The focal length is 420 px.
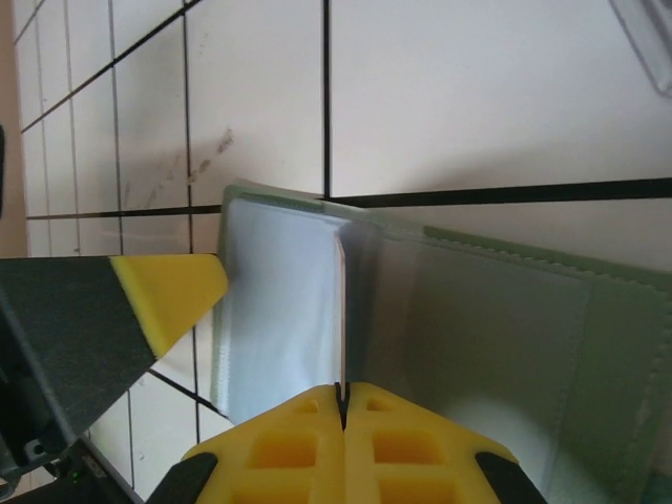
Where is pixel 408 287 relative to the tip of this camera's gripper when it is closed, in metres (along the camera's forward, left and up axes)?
(0.028, -0.019, 0.025)

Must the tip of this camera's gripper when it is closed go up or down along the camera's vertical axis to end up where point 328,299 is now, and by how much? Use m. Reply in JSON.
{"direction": "up", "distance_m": 0.020}

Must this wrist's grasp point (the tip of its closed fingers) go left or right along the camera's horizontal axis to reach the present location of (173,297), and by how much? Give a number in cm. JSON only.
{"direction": "left", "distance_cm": 5.6}

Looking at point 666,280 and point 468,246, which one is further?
point 468,246

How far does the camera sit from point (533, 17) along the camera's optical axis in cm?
9.5

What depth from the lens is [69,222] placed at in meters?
0.37

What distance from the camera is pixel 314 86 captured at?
146 millimetres

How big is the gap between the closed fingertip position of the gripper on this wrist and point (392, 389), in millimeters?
38

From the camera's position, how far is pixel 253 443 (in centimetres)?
6.7

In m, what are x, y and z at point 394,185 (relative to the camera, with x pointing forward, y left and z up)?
(0.125, -0.018, 0.021)

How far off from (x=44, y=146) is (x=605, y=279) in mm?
493

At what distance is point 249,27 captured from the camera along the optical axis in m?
0.17

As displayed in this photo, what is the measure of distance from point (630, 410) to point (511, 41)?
0.285 feet

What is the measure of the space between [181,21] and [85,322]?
163mm

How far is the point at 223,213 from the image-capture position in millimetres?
191

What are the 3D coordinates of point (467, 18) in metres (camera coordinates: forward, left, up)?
(0.106, -0.034, 0.061)

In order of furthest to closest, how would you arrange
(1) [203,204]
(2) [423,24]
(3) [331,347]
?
1. (1) [203,204]
2. (3) [331,347]
3. (2) [423,24]

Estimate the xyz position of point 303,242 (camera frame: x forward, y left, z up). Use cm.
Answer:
(15.0, 1.1, 0.5)

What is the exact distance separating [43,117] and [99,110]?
0.17 metres

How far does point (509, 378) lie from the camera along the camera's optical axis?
0.10 metres

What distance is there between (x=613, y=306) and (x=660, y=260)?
1.2 cm

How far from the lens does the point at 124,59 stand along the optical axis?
0.855 feet

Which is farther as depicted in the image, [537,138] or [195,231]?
[195,231]

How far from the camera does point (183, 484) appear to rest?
56 mm

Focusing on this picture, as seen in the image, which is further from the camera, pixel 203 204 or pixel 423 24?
pixel 203 204

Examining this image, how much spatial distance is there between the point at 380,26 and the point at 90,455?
0.41 metres

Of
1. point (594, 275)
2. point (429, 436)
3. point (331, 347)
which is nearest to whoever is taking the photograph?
point (429, 436)
